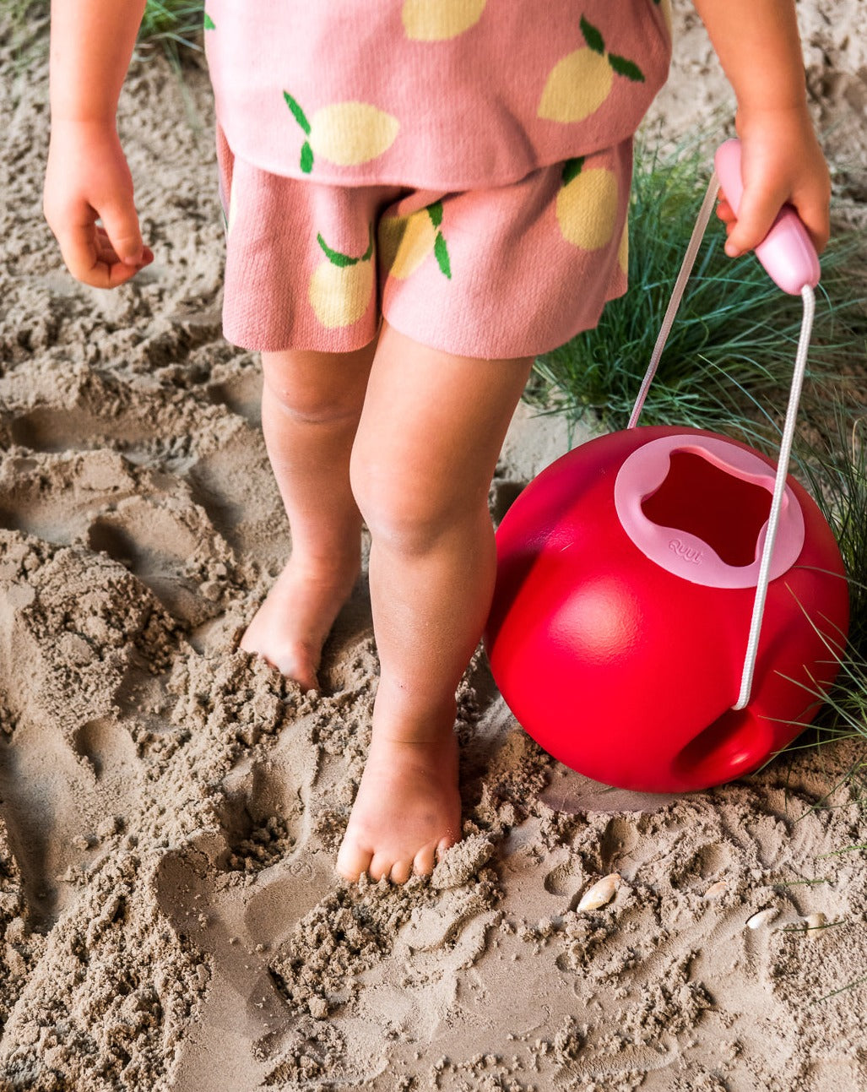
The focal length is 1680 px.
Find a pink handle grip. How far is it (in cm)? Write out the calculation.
Pixel: (782, 234)
Opposite edges: (718, 148), (812, 287)
Span in the image = √((812 − 718)² + (287 − 148)²) = 168 px
True span ≈ 9.5 cm
Depth = focal length × true span / span in the image = 1680 × 9.5 / 168 = 95.0 cm
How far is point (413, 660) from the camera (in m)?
1.09
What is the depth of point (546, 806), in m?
1.16
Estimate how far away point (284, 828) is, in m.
1.17
